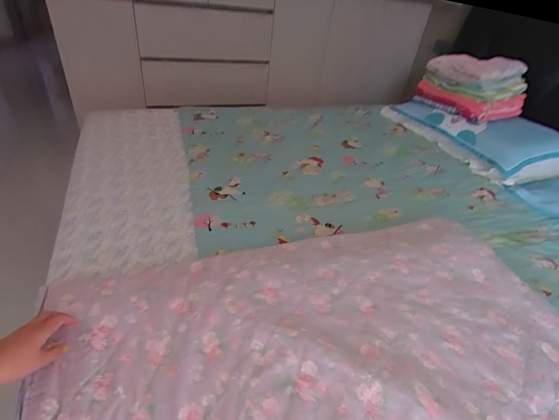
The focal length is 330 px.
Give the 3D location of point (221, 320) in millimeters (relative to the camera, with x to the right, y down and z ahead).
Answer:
(-104, 200, 598)

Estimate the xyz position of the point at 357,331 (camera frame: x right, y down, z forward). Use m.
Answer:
(0.142, 0.221, 0.600)

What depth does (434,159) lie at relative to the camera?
139.6cm

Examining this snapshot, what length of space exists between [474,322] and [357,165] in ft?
2.46

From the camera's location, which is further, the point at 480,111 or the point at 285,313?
the point at 480,111

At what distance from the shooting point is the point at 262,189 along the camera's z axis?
1.07 m

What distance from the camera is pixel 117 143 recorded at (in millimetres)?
1178

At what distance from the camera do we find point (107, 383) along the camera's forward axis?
0.49m

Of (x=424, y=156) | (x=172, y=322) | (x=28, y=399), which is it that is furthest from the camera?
(x=424, y=156)

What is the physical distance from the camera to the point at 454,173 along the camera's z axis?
131.3cm

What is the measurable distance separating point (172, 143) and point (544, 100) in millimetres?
1708

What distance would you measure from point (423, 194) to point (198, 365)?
3.119ft

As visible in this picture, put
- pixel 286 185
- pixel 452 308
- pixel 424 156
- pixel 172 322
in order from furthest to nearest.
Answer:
pixel 424 156
pixel 286 185
pixel 452 308
pixel 172 322

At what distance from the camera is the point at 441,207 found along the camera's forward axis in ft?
3.64

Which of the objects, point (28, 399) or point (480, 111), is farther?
point (480, 111)

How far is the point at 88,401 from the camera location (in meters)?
0.47

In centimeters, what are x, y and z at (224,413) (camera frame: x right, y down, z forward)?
(-8.0, 29.8, 48.3)

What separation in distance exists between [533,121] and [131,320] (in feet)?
6.14

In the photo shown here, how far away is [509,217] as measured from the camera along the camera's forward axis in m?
1.10

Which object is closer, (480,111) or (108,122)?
(108,122)

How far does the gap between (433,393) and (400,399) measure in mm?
60

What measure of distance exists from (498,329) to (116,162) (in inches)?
44.24

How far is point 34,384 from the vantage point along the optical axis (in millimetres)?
478
